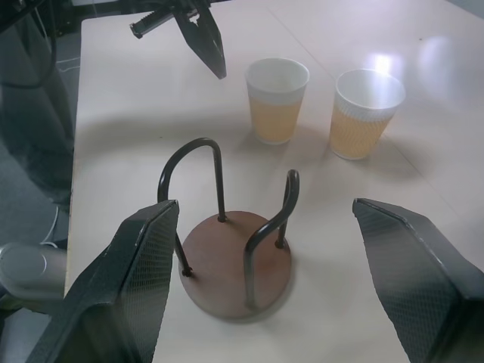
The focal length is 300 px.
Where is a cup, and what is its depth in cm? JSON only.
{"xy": [276, 79], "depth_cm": 35.1}
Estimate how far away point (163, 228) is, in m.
0.087
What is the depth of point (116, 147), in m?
0.376
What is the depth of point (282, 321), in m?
0.243
